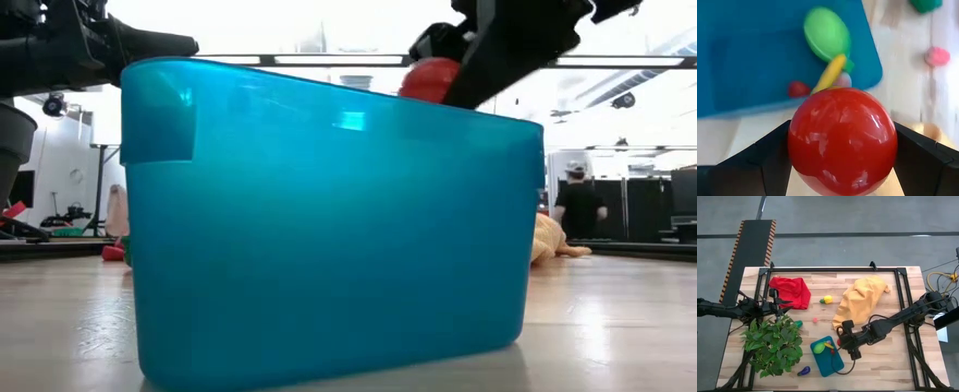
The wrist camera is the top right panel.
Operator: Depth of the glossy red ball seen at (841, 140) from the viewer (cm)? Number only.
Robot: 7.3
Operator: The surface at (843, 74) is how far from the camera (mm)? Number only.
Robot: 207
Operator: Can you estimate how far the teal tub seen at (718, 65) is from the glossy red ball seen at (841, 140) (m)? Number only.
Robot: 0.199
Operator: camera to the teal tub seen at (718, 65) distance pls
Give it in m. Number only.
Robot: 0.208
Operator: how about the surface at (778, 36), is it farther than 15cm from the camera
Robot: yes
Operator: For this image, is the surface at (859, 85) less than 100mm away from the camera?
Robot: no
